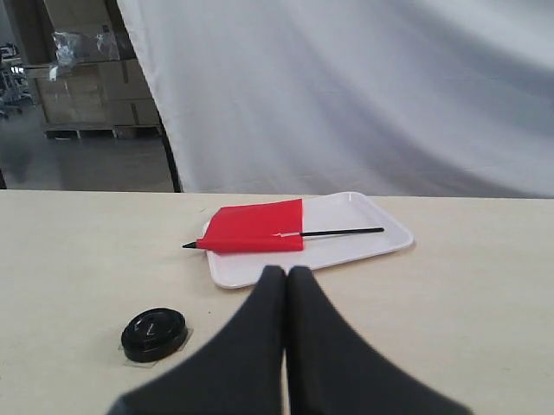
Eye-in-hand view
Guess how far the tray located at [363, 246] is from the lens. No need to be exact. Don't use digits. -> fifty-six centimetres
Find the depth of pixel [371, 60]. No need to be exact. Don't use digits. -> one hundred eleven centimetres
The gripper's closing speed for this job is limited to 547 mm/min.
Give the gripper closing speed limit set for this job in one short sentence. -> The closing speed limit is 547 mm/min.
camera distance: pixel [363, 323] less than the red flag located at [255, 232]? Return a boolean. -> true
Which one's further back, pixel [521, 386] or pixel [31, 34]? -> pixel [31, 34]
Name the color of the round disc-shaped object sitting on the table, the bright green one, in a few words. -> It's black, not green.
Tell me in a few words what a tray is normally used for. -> Holding or carrying items
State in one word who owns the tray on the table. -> Unknown
